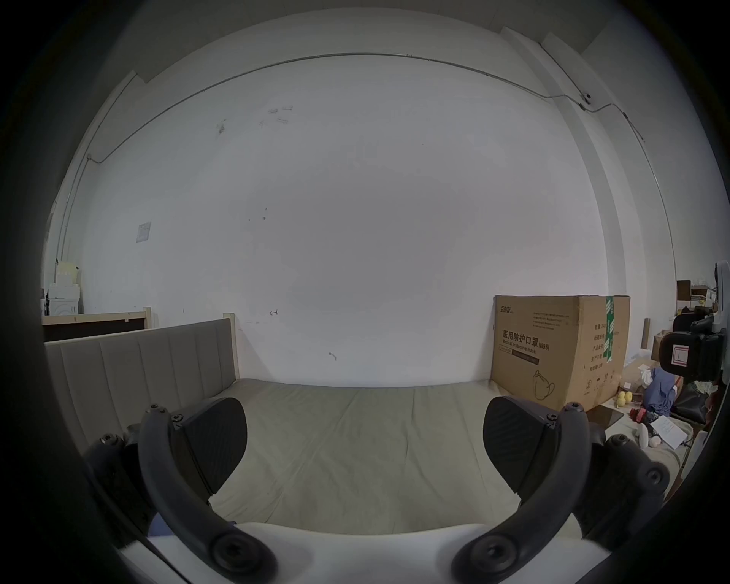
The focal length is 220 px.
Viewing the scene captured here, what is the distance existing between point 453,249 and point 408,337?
539mm

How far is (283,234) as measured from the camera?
112.0 centimetres

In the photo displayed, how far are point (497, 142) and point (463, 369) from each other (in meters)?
1.59

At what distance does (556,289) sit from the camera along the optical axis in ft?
3.62

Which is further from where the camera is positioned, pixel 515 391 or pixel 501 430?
pixel 515 391

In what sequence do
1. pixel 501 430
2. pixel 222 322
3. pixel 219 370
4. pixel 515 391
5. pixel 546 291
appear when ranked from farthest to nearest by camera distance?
pixel 546 291
pixel 222 322
pixel 219 370
pixel 515 391
pixel 501 430

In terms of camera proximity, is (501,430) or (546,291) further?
(546,291)

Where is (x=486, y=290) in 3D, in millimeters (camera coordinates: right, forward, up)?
(692, 1112, 14)

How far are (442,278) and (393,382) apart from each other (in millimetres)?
624

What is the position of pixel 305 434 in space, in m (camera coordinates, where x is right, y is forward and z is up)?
(-0.206, 0.625, -0.490)

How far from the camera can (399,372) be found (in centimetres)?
110.4

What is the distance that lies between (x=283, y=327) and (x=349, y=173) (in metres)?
0.95

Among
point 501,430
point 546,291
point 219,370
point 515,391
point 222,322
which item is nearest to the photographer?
point 501,430

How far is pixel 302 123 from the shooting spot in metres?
1.13

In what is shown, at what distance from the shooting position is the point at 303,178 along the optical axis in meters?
1.13

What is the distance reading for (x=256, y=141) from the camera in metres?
1.13

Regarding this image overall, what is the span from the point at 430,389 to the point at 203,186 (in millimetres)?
1952

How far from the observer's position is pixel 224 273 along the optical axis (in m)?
1.11

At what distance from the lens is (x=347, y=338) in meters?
1.11

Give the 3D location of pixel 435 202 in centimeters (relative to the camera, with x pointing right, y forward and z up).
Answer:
(39.7, 112.1, 51.3)

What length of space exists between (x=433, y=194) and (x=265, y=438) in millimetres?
1398

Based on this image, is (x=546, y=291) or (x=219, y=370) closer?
(x=219, y=370)

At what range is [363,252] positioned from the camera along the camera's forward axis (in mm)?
1118
